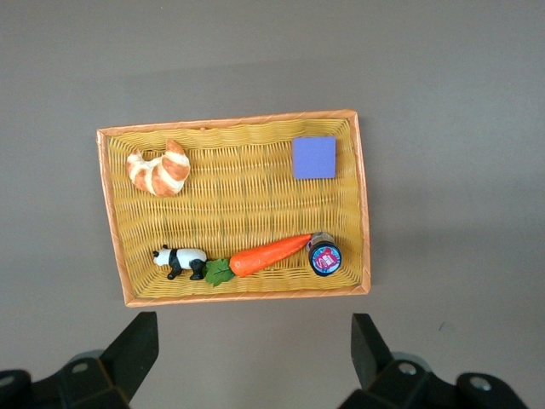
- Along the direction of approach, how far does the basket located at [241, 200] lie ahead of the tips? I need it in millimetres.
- 399 millimetres
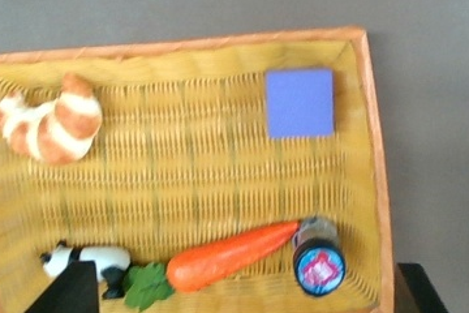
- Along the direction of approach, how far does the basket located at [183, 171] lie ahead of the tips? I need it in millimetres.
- 363 millimetres
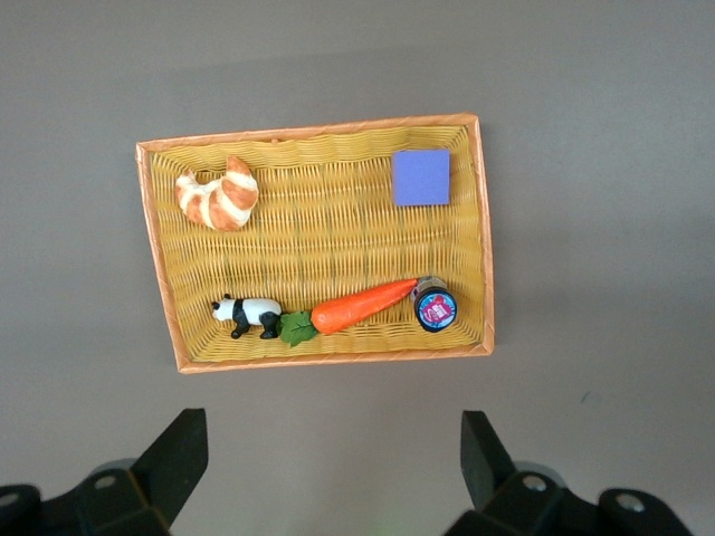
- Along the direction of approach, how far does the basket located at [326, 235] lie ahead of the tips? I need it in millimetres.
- 405 millimetres
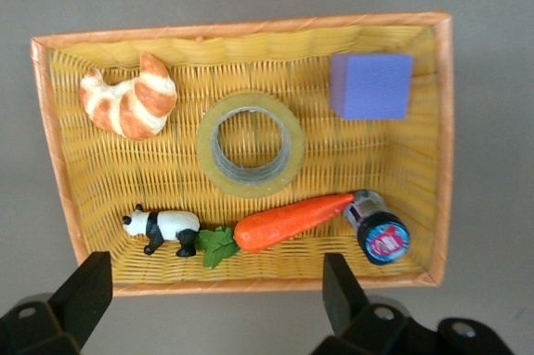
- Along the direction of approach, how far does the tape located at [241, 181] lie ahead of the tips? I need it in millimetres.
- 215 millimetres
